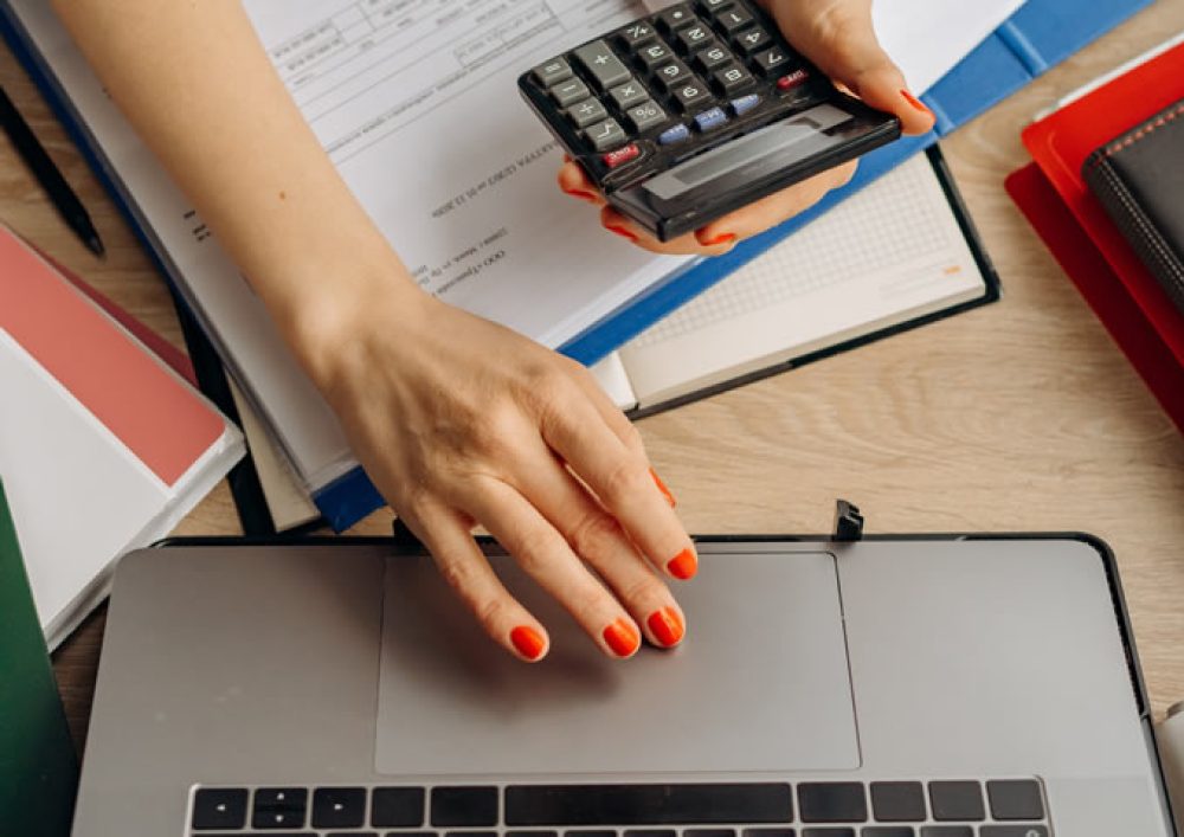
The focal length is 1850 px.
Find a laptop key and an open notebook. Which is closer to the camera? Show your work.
Laptop key: pixel (648, 804), depth ≈ 60.4 cm
Open notebook: pixel (815, 294), depth ≈ 69.4 cm
Depths: 60.4 < 69.4
Closer: laptop key
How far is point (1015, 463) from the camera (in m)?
0.679
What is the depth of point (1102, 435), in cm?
68.4
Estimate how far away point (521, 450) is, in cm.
63.2
